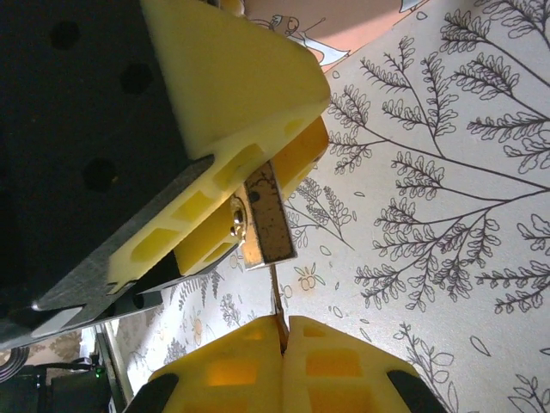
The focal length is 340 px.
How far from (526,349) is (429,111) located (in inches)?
2.67

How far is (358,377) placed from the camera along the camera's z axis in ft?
0.213

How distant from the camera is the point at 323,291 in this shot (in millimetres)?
134

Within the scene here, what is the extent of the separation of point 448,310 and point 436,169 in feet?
0.132

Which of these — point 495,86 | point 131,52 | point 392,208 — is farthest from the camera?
point 392,208

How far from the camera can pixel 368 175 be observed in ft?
0.391

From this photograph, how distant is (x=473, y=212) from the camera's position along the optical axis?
89 mm

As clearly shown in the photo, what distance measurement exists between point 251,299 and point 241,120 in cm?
13.4

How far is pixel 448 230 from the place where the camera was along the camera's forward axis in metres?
0.095

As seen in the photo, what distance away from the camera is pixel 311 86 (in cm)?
7.2

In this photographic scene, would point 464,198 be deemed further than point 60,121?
Yes

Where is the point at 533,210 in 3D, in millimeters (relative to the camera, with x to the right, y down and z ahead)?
(60, 1, 78)

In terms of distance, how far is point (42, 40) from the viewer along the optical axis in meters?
0.061

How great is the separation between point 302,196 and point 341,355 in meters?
0.084

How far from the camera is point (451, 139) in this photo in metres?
0.095

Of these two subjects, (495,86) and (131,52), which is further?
(495,86)

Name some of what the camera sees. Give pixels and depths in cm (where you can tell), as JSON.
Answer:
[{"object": "key", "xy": [277, 301]}, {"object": "padlock", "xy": [265, 222], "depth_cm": 7.8}]

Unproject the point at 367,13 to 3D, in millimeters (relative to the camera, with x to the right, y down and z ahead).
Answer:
(31, -67, 116)
